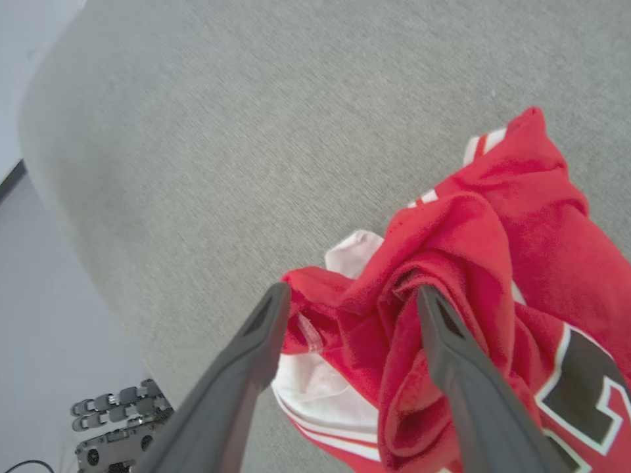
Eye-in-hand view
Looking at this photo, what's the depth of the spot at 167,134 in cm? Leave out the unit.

26.2

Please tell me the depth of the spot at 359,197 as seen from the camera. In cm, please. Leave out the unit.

19.2

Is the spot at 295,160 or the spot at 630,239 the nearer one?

spot at 630,239

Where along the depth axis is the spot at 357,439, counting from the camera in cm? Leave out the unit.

14.7

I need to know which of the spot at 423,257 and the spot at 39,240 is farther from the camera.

spot at 39,240

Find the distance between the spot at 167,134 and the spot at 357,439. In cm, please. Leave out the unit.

24.7

